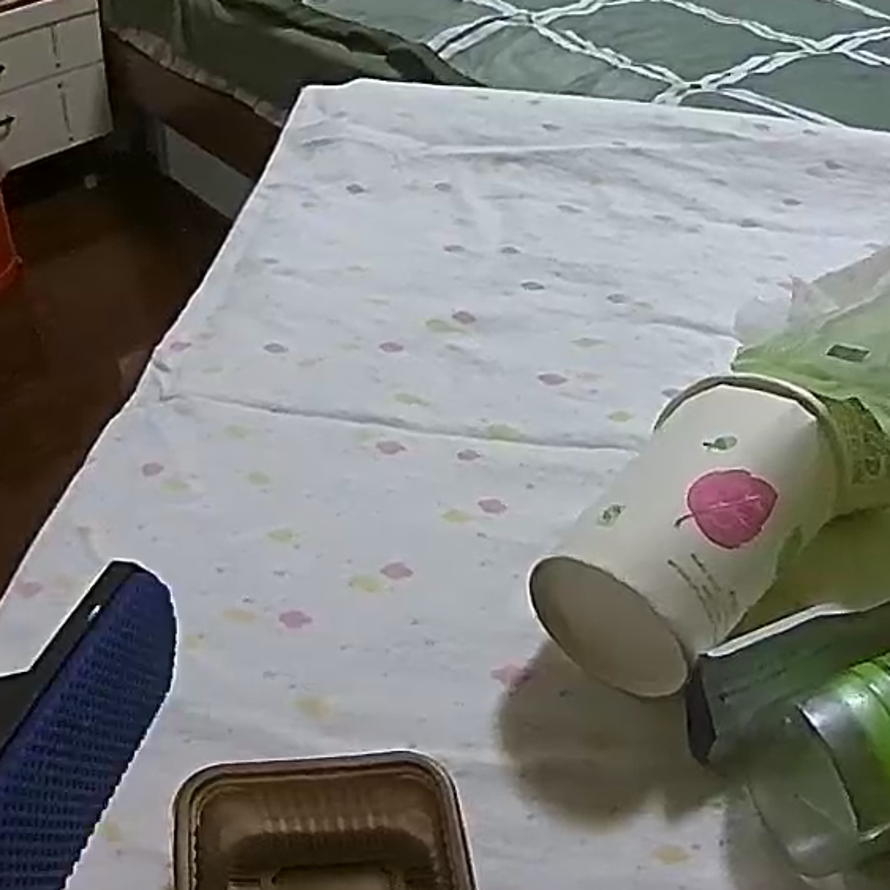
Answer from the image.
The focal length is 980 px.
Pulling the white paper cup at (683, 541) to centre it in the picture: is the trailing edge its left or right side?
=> Right.
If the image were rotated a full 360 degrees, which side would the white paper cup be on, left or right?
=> Right.
